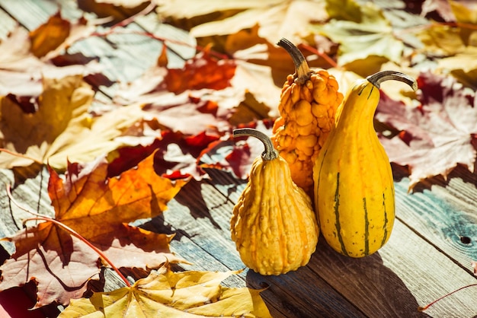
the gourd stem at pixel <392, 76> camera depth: 67.2 cm.
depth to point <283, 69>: 99.1 cm.
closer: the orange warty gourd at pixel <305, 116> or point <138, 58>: The orange warty gourd at pixel <305, 116>.
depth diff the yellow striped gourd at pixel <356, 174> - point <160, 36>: -36.9 cm.
